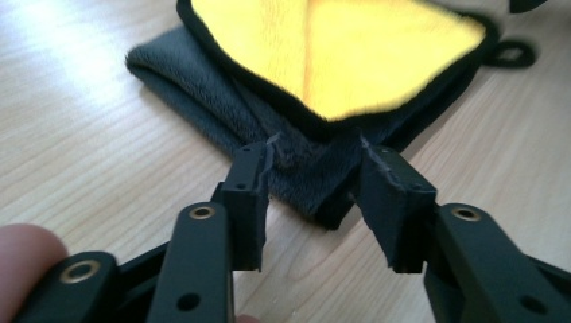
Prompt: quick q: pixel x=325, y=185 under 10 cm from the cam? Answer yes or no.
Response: no

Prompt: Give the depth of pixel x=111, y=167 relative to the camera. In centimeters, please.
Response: 13.9 cm

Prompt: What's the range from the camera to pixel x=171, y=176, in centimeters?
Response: 13.9 cm

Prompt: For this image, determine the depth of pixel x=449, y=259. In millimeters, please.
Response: 60 mm

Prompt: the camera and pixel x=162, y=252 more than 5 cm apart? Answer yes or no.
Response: yes

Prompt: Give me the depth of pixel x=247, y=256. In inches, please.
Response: 3.1 in

